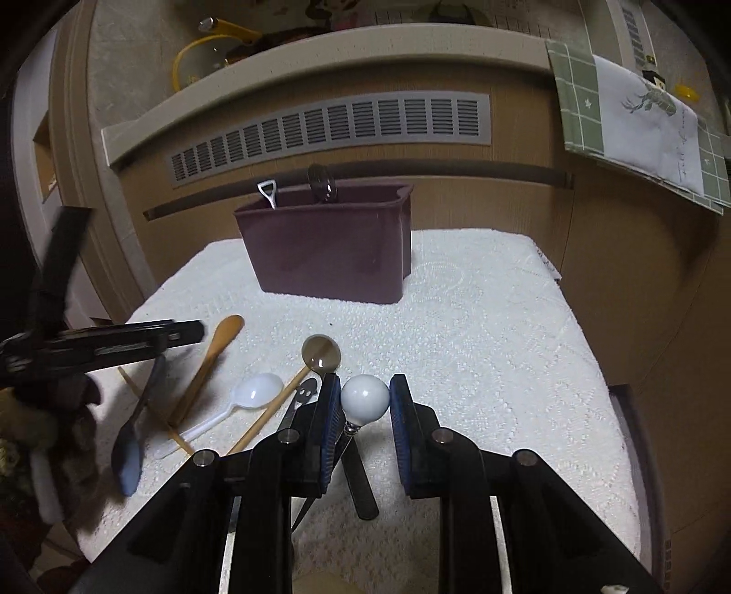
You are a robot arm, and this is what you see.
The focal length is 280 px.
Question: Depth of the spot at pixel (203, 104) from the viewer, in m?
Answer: About 0.321 m from the camera.

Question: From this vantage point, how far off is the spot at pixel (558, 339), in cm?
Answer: Approximately 21.1 cm.

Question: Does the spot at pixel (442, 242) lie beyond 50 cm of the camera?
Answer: No

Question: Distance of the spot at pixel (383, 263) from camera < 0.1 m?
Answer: No

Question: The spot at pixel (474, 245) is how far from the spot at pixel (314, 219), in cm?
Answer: Straight line: 23.6 cm.

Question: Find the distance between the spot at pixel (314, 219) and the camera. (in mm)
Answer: 249 mm.

